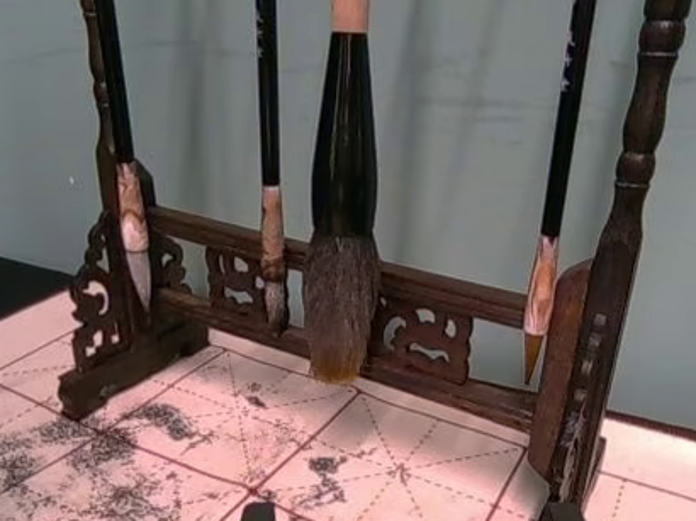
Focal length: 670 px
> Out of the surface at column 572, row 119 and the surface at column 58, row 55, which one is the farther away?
The surface at column 58, row 55.
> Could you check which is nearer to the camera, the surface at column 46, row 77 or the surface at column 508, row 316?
The surface at column 508, row 316.
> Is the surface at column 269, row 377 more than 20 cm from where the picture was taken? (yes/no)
Yes.
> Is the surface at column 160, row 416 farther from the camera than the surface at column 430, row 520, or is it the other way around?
The surface at column 160, row 416.
